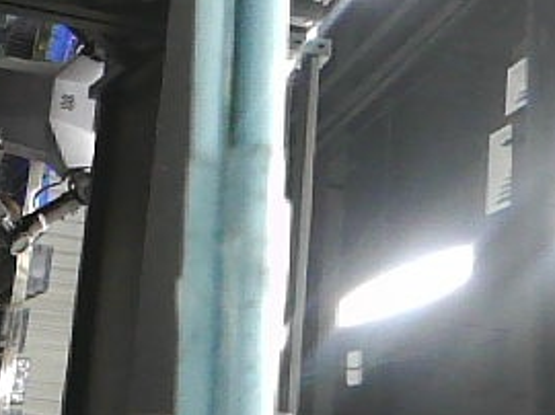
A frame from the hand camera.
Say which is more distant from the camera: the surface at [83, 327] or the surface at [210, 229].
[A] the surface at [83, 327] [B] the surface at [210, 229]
[A] the surface at [83, 327]
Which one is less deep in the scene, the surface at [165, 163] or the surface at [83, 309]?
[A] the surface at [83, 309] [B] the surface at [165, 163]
[B] the surface at [165, 163]
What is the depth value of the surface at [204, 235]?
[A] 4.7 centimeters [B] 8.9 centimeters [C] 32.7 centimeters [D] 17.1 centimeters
[B] 8.9 centimeters
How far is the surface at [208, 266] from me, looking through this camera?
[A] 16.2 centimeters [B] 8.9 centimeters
[B] 8.9 centimeters
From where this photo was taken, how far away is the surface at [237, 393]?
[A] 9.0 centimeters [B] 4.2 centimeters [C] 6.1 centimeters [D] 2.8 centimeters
[A] 9.0 centimeters
